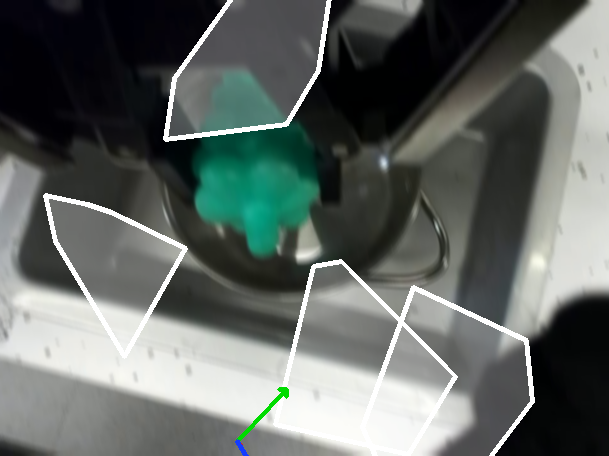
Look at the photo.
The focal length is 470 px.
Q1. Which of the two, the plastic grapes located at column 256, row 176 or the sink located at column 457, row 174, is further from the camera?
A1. The sink

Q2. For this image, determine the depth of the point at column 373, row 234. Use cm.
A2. 23.0 centimeters

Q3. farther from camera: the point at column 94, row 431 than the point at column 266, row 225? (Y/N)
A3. Y

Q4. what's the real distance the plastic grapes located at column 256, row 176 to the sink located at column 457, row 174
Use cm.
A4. 17.4 centimeters

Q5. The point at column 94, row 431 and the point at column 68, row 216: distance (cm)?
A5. 64.2 centimeters

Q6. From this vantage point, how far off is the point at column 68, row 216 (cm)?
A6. 24.2 centimeters

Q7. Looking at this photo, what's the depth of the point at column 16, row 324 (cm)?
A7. 21.5 centimeters

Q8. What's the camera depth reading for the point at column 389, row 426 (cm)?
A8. 19.6 centimeters

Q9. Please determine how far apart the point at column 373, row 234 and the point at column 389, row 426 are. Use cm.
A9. 8.8 centimeters

